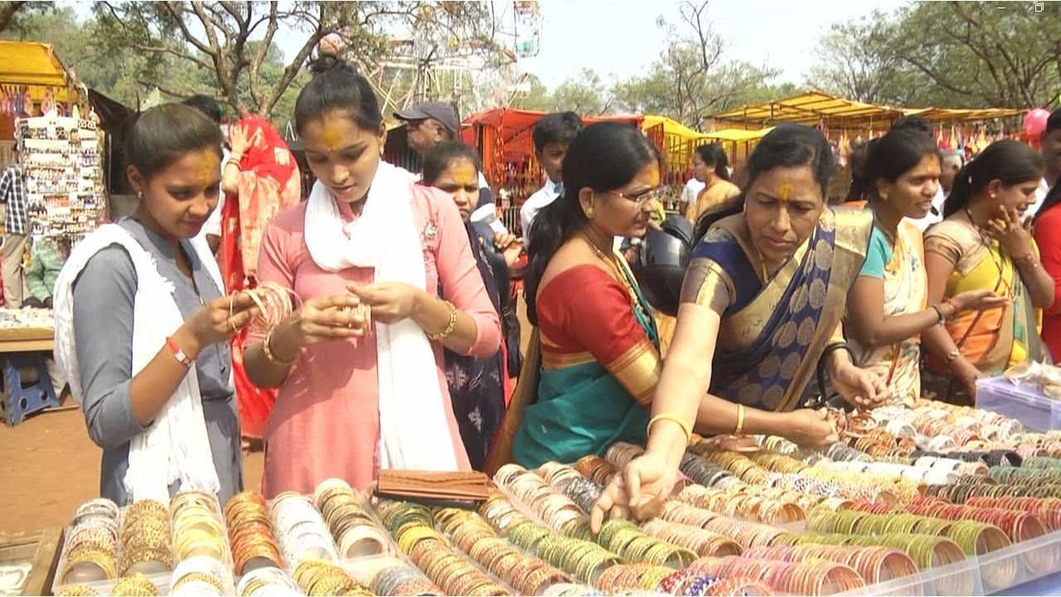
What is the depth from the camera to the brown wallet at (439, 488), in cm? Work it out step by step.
Edge pixels: (374, 486), (489, 487)
Real size across the view ~ 24.2 cm
Apparent size = sqrt((489 - 374)**2 + (487 - 486)**2) = 115 px
Focal length ~ 820 px
Distance = focal length * real size / apparent size = 820 * 24.2 / 115 = 172.6 cm
